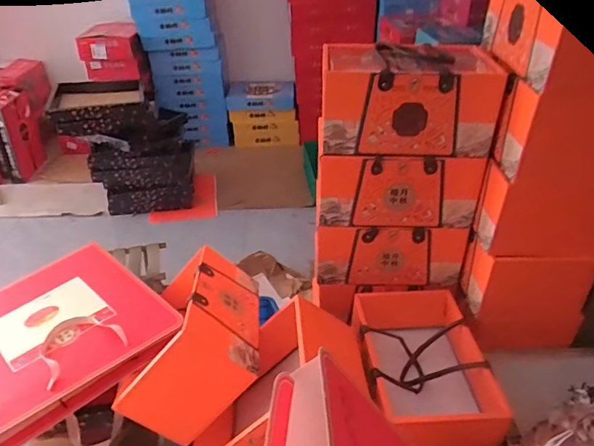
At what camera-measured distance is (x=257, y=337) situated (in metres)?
1.030

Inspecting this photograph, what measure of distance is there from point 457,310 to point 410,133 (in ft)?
1.556

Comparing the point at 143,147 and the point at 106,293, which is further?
the point at 143,147

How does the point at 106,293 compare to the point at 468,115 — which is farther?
the point at 106,293

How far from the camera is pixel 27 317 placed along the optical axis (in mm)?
1114

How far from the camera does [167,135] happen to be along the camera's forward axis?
2.440 meters

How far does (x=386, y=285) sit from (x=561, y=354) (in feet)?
1.385

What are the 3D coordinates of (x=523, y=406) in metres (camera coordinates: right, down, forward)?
(0.561, 0.454, 1.169)

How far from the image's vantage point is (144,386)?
3.067ft

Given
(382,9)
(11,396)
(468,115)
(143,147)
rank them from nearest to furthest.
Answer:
1. (11,396)
2. (468,115)
3. (143,147)
4. (382,9)

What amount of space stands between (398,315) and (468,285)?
211 millimetres

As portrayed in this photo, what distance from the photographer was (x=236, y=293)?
110.6cm

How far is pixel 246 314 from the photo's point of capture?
3.508 ft

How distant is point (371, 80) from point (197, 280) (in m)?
0.557

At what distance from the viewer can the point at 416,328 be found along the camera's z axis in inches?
48.53

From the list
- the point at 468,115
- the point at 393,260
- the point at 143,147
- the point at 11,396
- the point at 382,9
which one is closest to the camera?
the point at 11,396

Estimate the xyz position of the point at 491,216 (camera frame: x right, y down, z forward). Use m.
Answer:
(0.392, -0.012, 0.954)

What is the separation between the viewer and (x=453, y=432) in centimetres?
98.2

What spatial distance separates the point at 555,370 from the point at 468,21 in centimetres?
171.4

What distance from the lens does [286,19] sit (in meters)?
2.730

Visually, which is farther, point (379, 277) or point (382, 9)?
point (382, 9)

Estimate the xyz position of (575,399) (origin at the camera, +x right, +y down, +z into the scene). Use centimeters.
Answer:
(55.3, 35.1, 93.9)

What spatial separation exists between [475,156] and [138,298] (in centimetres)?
84.5
